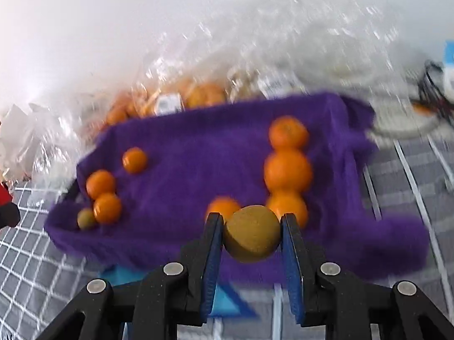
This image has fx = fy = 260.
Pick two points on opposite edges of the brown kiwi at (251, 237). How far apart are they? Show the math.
Real size ≈ 2.6 cm
Edges: (250, 205), (253, 262)
Size in the image = √((253 − 250)² + (262 − 205)²) = 57 px
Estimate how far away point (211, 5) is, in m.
0.381
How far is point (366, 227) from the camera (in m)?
0.150
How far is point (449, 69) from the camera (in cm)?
25.8
